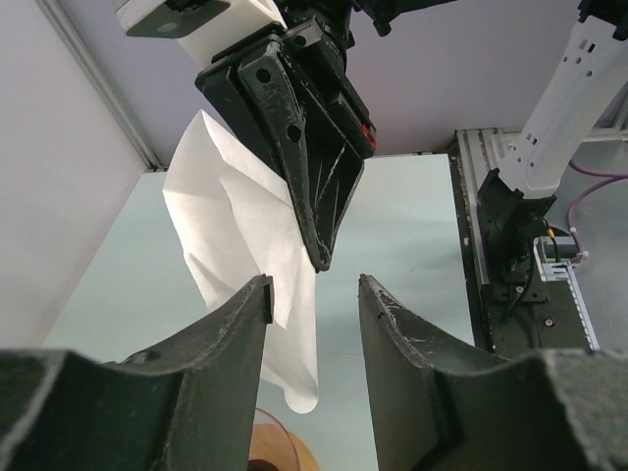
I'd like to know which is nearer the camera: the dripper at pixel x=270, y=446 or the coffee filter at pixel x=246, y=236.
Closer: the coffee filter
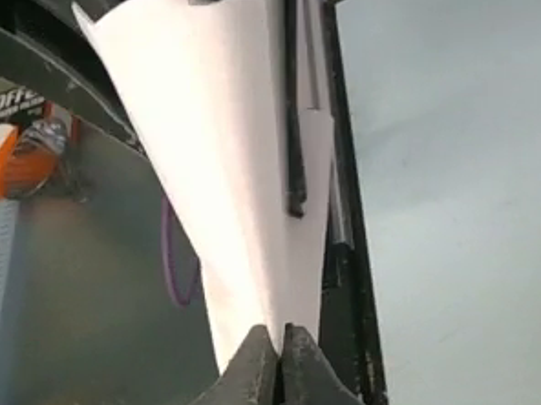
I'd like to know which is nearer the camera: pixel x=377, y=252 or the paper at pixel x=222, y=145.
Closer: the paper at pixel x=222, y=145
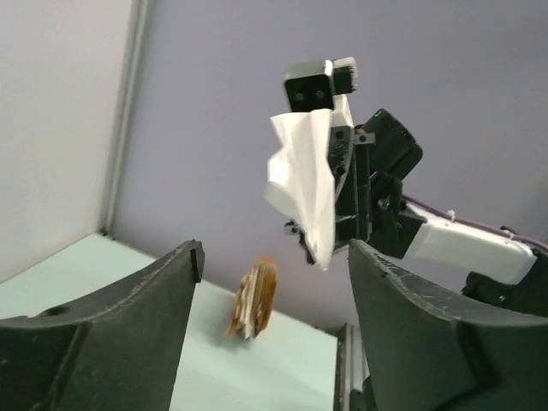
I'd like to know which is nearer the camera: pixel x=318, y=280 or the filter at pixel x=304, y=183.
Closer: the filter at pixel x=304, y=183
